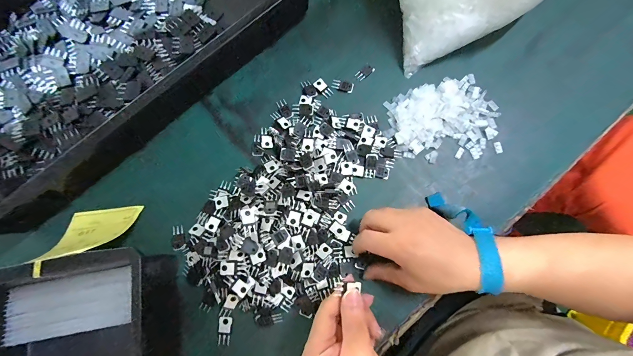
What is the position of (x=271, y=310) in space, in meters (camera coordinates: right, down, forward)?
(-0.054, 0.158, 0.316)

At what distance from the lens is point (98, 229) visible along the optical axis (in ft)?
1.107

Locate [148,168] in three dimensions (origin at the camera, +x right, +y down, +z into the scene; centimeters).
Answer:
(-24.2, -1.3, 38.2)

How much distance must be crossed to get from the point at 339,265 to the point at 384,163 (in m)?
0.147

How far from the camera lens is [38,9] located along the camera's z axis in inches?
16.95

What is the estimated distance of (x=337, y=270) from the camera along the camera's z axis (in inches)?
13.02

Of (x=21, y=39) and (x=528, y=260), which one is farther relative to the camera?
(x=21, y=39)

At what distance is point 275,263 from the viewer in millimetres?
308

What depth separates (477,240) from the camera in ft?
0.940

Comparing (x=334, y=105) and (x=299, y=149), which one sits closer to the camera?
(x=299, y=149)

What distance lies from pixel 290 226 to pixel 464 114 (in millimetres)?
288

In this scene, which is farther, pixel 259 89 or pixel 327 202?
pixel 259 89

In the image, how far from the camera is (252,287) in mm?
310

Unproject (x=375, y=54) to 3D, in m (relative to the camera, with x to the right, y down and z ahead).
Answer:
(0.089, -0.187, 0.401)

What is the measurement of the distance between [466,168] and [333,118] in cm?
19.4

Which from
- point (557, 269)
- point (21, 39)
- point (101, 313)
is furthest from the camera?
point (21, 39)

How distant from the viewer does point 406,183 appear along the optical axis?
358 millimetres

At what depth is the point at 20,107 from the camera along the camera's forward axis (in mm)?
394

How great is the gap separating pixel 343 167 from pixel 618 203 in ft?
3.572

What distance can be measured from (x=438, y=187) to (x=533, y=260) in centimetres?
12.3

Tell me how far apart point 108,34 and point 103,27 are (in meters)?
0.018

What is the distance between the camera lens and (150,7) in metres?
0.424

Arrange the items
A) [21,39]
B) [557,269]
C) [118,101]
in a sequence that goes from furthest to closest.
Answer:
[21,39] > [118,101] > [557,269]
